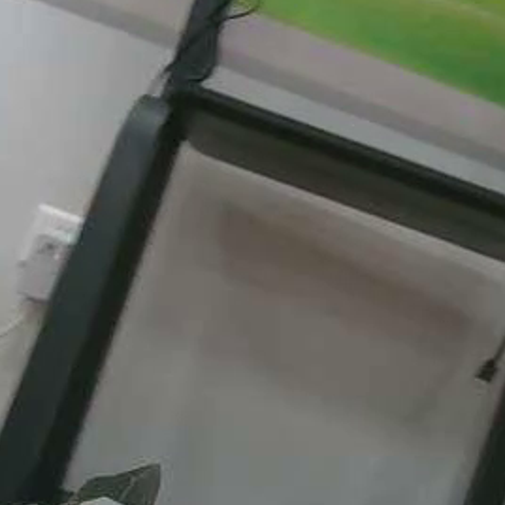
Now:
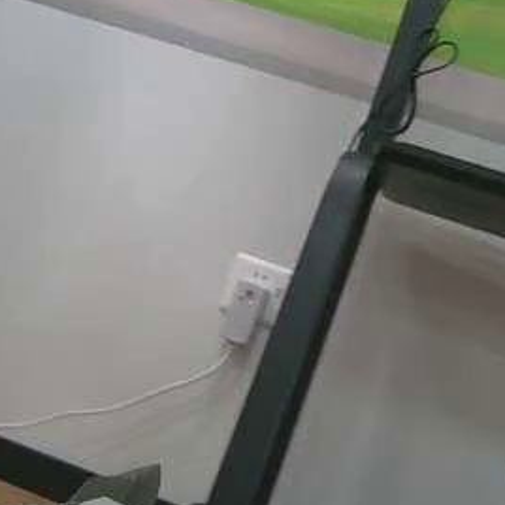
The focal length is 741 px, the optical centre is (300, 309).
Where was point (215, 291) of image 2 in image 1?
[12, 245]
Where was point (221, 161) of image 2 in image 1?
[17, 104]
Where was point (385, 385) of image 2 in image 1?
[194, 343]
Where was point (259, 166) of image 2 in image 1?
[59, 112]
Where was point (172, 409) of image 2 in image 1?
out of view
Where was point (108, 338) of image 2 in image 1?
out of view
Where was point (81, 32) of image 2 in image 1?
out of view
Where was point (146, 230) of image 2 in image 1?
out of view
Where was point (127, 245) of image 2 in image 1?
out of view
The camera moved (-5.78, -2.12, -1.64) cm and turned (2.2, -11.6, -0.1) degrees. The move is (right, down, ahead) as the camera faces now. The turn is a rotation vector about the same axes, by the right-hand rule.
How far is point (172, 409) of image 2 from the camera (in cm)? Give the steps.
Same point in image 1: out of view, so can't triangulate
Depth: about 106.9 cm
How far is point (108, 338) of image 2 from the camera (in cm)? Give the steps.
Same point in image 1: out of view, so can't triangulate
Depth: about 107.9 cm
